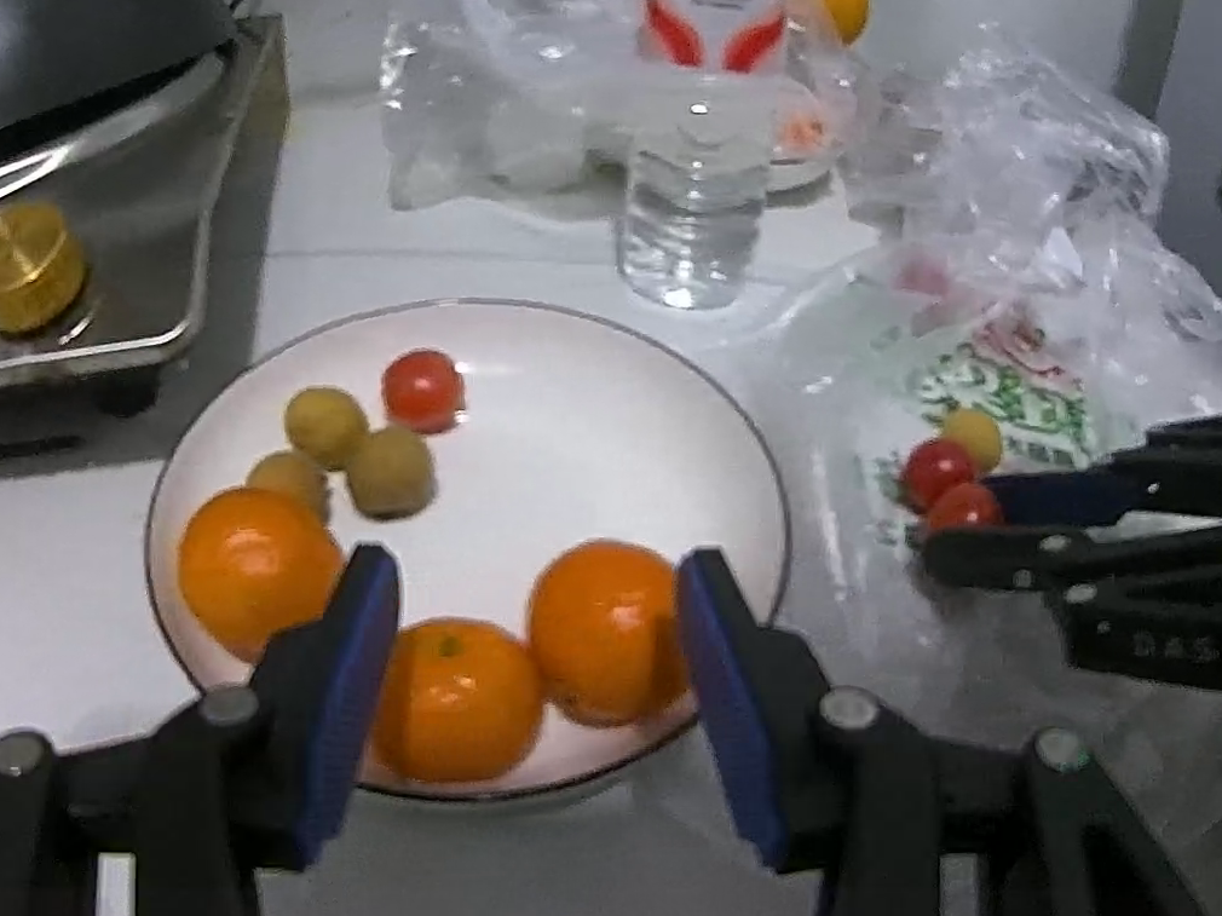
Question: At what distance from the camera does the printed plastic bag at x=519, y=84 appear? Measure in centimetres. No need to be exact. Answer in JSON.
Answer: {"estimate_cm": 33}

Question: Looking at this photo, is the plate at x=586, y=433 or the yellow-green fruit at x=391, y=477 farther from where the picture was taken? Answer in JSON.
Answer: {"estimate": "plate"}

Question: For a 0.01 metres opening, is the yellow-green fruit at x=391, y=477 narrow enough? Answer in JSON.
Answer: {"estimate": false}

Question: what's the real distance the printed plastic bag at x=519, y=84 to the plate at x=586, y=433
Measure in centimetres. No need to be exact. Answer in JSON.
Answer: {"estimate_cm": 18}

